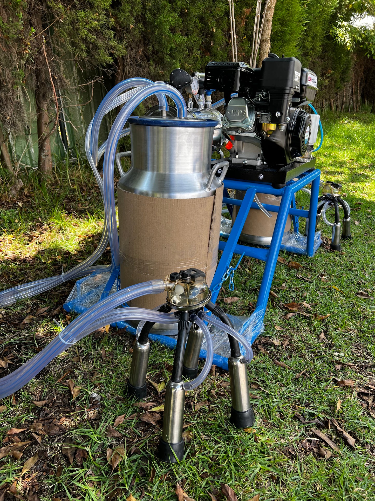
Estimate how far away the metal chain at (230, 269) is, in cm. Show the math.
Endpoints: (244, 253), (218, 289)
True size ~ 24.3 cm
Apparent size = sqrt((244 - 218)**2 + (289 - 253)**2) = 44 px
Focal length ~ 370 px
Distance from the camera = focal length * true size / apparent size = 370 * 24.3 / 44 = 204.3 cm
